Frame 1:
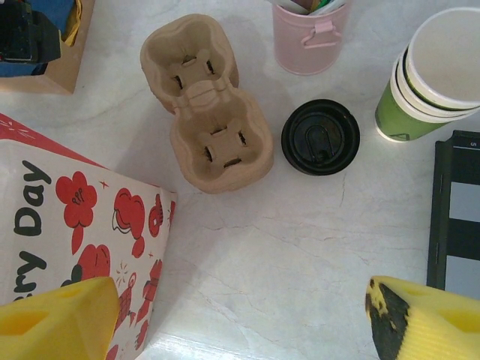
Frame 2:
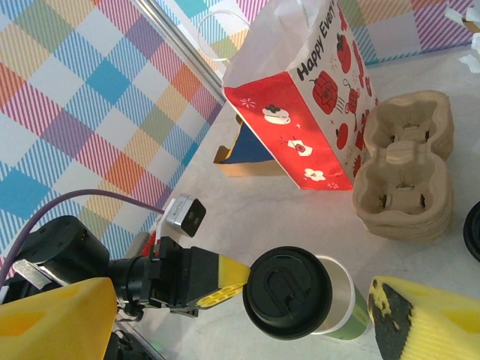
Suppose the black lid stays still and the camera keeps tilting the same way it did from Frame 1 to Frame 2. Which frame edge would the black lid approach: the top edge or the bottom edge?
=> The bottom edge
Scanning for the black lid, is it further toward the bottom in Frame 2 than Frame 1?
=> Yes
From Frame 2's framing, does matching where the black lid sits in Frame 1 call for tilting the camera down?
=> Yes
